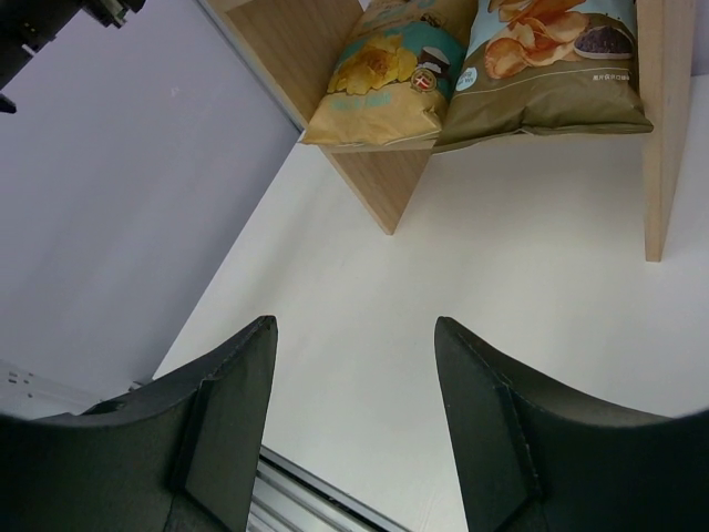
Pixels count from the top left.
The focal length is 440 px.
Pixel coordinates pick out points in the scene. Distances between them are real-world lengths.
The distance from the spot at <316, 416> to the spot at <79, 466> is 61 centimetres.
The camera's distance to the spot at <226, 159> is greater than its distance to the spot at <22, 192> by 28 centimetres.
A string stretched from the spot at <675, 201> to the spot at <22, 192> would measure 97 centimetres.
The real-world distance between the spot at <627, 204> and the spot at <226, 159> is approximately 80 centimetres.
